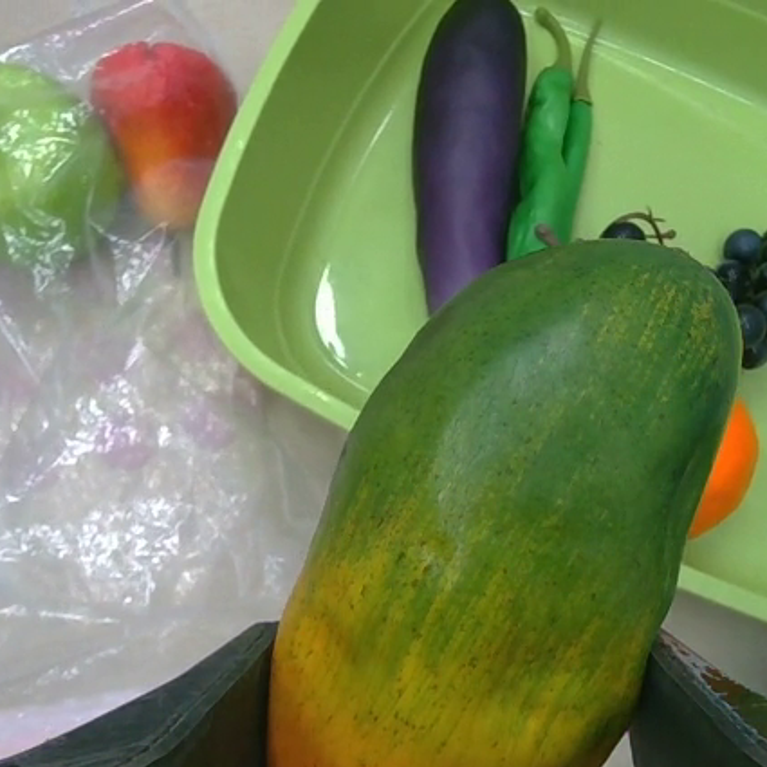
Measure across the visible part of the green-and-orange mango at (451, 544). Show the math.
Real size ≈ 5.3 cm
Edge pixels: (328, 501), (661, 620)
Size in pixels = √((661 - 328)² + (620 - 501)²) = 354 px
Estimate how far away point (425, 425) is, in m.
0.112
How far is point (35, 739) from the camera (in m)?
0.221
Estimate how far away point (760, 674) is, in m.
0.356
